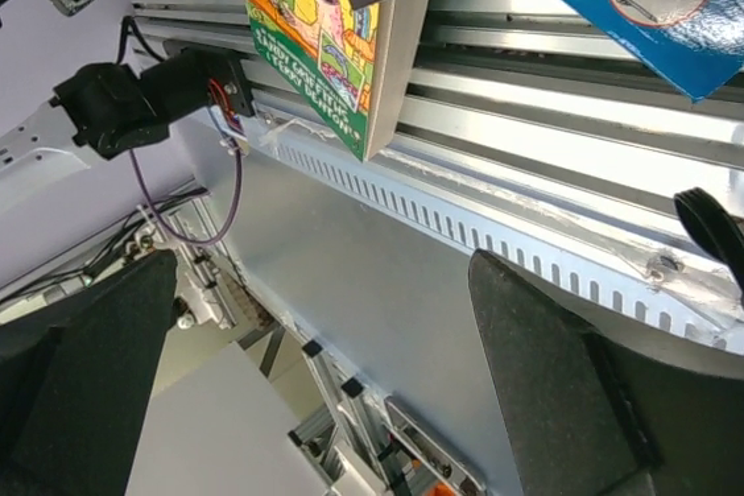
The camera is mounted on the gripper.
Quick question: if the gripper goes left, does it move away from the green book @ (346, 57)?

yep

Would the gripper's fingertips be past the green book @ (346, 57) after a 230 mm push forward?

yep

